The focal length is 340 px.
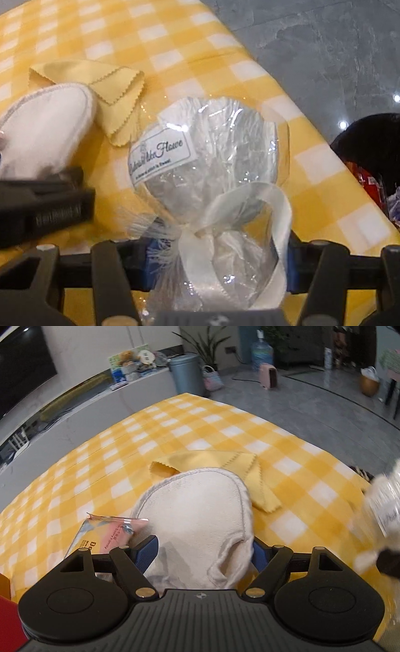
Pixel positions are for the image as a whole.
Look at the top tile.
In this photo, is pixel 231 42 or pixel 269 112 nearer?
pixel 269 112

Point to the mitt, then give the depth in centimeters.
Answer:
(44, 129), 26.1 centimeters

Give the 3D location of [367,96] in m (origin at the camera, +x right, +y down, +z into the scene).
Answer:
(0.431, -0.169, 0.797)

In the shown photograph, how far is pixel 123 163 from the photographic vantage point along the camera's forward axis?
25.2 centimetres

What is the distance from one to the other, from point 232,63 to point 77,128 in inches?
5.89

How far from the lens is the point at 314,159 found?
9.19 inches

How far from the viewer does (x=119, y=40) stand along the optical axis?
0.348 metres

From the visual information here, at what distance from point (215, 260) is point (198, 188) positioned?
2.6 cm

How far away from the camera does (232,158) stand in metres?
0.121

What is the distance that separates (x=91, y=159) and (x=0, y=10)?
1.586m

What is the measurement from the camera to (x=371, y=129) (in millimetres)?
477

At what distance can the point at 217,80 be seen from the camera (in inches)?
11.44

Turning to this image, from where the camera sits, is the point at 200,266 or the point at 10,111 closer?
the point at 200,266

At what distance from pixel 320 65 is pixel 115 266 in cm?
92.3

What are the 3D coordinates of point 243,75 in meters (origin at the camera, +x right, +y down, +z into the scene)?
(0.037, -0.076, 0.290)

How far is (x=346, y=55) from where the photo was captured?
89.6cm

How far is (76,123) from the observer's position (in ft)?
0.807

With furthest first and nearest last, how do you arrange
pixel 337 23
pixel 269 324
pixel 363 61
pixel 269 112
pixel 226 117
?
pixel 337 23 > pixel 363 61 > pixel 269 112 > pixel 226 117 > pixel 269 324
